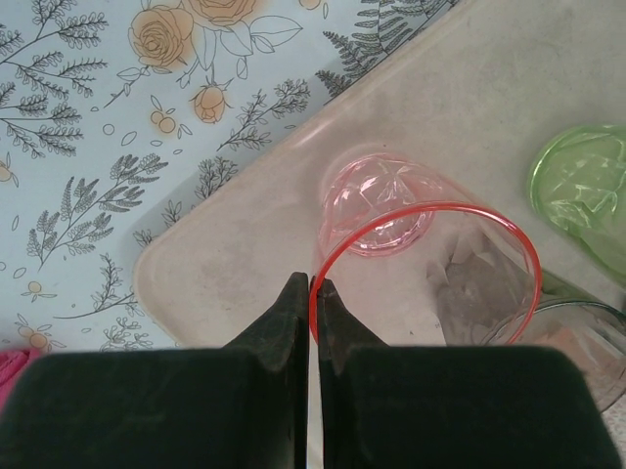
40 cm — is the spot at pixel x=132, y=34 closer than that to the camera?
Yep.
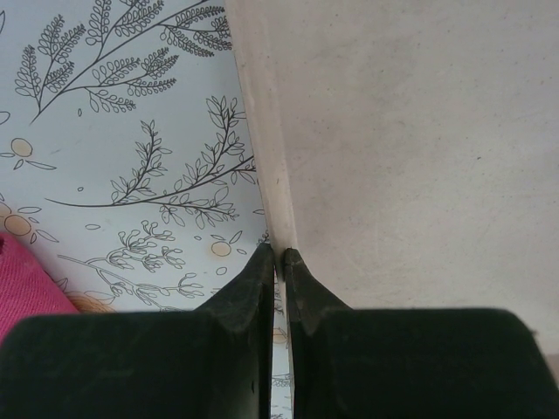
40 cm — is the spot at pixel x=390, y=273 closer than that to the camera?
Yep.
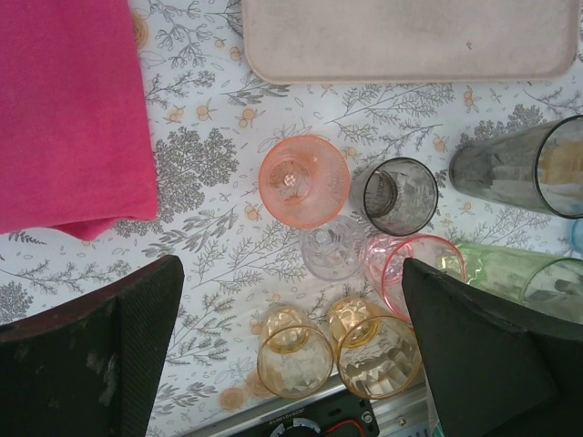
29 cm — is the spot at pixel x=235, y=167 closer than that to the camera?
Nope.
